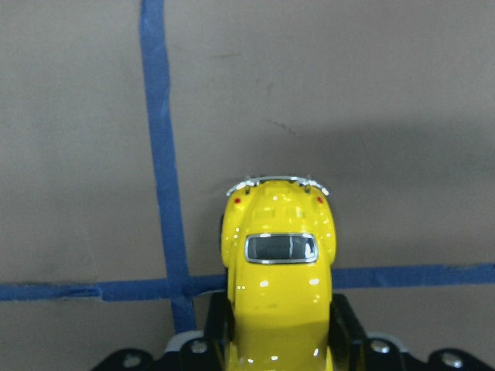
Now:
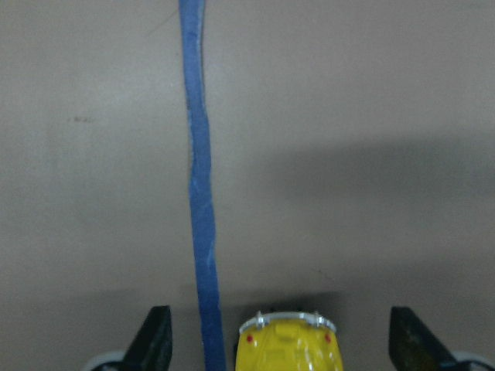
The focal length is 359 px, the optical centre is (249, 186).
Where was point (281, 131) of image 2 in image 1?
out of view
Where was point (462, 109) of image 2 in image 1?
out of view
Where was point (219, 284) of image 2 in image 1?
[175, 140]
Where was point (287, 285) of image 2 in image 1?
[249, 141]
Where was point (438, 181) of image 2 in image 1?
[418, 20]
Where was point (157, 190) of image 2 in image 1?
[103, 30]
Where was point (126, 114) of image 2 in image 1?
out of view
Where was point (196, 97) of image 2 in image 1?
out of view
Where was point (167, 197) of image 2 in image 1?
[115, 38]
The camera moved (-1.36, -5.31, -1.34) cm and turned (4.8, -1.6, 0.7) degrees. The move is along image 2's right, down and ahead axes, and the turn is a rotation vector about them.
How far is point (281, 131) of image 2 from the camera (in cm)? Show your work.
In image 1: out of view, so can't triangulate
Estimated depth ~ 16.2 cm
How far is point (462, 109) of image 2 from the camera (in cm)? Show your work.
In image 1: out of view, so can't triangulate
Estimated depth ~ 15.7 cm
